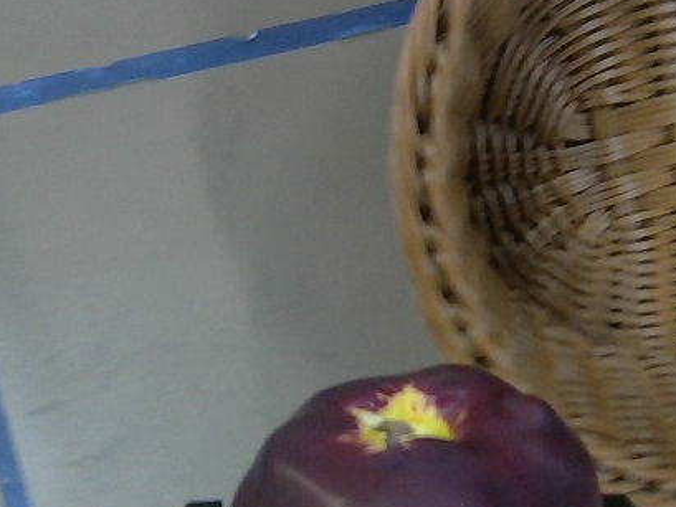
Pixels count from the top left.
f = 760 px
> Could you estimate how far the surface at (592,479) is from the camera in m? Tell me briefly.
It's roughly 0.133 meters from the lens.
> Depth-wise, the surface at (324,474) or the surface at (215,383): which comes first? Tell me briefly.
The surface at (324,474) is closer.
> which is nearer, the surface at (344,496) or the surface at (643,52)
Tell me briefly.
Closer: the surface at (344,496)
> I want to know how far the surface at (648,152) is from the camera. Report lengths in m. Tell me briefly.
Roughly 0.297 meters from the viewpoint.
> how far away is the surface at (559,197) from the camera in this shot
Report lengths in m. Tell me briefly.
0.298 meters from the camera.
